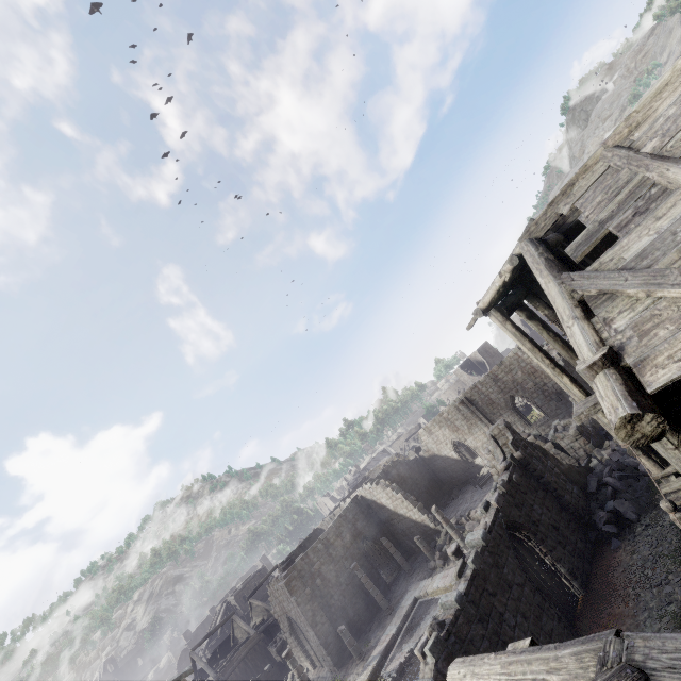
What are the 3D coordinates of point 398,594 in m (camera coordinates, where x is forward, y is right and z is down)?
(26.14, 4.45, 19.48)

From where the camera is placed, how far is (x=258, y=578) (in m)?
53.1

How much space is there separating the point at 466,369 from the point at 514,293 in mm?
55807

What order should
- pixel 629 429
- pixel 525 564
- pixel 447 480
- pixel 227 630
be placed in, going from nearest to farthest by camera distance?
1. pixel 629 429
2. pixel 525 564
3. pixel 447 480
4. pixel 227 630

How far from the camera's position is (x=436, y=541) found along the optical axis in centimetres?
2688

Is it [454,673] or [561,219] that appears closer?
[454,673]

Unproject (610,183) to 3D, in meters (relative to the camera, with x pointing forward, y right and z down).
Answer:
(7.13, 5.65, -3.29)

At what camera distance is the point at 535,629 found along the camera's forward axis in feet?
34.7

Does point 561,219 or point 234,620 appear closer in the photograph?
point 561,219

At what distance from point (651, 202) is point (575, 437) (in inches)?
673

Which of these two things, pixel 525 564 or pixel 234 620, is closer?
pixel 525 564

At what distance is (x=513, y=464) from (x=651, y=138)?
1294cm

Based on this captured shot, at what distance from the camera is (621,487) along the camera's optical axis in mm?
14727

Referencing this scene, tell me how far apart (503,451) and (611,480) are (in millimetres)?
4414

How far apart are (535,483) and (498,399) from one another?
1740 centimetres

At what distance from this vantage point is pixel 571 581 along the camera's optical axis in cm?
1265

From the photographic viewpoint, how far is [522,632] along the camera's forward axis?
1029 centimetres

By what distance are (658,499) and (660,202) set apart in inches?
529

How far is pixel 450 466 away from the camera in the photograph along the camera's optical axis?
36.8 m

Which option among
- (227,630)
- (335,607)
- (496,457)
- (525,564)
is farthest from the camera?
(227,630)

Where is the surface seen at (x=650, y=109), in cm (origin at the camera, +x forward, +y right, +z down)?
(712, 648, -484)

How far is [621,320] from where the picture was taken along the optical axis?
5246 millimetres

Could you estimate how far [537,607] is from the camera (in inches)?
438
